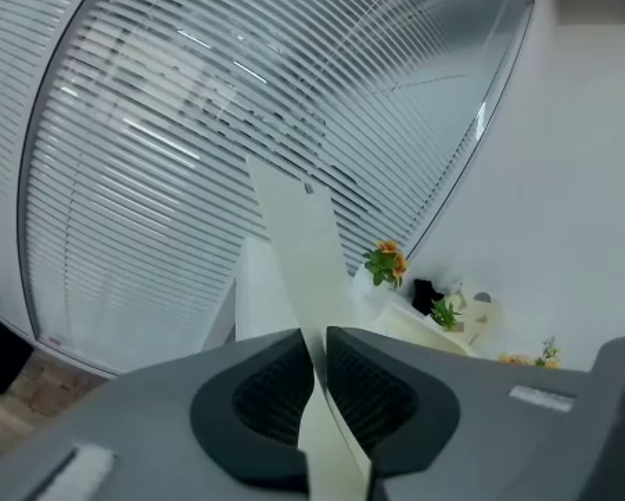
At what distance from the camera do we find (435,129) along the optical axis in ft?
1.626

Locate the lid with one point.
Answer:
(297, 239)

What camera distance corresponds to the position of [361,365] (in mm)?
83

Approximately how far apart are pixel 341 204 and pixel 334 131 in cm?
18.1

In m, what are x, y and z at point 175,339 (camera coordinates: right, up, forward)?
(-0.380, -0.254, 0.514)

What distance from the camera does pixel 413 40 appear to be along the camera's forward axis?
34.0 cm

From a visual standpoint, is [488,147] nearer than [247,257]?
No

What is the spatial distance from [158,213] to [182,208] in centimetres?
5.3

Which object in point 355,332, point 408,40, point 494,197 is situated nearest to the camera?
point 355,332

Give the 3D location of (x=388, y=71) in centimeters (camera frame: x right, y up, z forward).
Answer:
(18.1, 42.4, 37.4)

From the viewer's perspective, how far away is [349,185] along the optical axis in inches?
19.59

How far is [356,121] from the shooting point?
0.421 m

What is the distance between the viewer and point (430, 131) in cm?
49.2

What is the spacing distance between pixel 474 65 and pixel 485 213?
0.555 metres

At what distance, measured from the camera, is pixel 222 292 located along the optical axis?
496 millimetres

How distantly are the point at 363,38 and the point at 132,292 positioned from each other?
79.7 cm

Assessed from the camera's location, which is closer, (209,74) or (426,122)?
(209,74)

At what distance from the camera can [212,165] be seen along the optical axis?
1.225 feet
